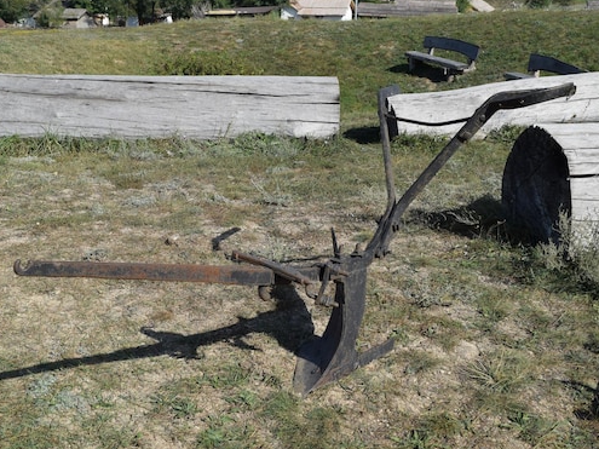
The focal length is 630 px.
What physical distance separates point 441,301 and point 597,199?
4.75ft

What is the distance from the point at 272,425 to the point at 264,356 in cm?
63

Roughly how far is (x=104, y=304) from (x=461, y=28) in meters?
14.3

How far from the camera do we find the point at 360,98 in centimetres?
1342

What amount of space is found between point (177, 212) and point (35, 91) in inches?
140

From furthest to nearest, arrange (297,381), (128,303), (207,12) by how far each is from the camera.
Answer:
(207,12)
(128,303)
(297,381)

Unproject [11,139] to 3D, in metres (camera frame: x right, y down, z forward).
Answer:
(-3.82, -1.12, 8.23)

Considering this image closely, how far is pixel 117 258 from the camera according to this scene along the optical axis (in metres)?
5.14

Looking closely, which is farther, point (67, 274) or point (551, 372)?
point (551, 372)

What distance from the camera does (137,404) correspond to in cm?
346

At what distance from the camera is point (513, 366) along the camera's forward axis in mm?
3842

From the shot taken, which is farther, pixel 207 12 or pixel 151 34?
pixel 207 12

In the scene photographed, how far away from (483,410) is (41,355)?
2.64 meters

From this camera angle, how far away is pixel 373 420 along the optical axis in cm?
339

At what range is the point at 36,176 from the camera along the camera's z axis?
7.18 m

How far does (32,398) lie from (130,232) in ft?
7.69

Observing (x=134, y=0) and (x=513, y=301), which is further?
(x=134, y=0)

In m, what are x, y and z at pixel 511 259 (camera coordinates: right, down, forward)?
(1.73, 0.29, 5.19)

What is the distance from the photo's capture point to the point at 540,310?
449 cm

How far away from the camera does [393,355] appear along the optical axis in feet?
12.9

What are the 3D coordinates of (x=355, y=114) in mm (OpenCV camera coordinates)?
(975, -1932, 11039)

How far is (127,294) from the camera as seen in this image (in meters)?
4.59

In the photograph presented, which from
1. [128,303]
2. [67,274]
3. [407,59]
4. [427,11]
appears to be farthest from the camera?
[427,11]
